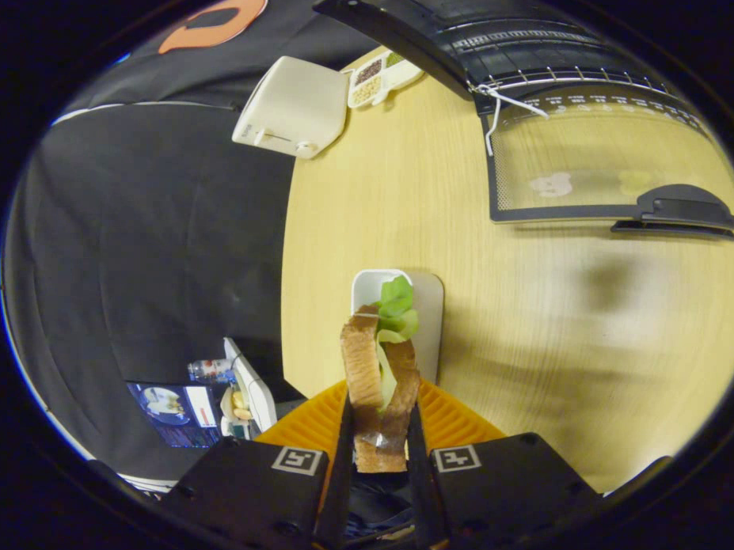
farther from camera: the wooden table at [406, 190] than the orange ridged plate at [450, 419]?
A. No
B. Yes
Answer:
B
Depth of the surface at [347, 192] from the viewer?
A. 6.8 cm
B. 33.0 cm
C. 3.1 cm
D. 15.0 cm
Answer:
B
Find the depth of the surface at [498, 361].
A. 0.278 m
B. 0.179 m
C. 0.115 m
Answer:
B
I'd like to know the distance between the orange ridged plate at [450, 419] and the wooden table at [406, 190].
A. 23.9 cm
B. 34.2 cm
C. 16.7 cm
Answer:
A
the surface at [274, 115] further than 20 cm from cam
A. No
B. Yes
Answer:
B
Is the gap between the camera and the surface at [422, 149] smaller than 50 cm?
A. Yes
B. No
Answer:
A
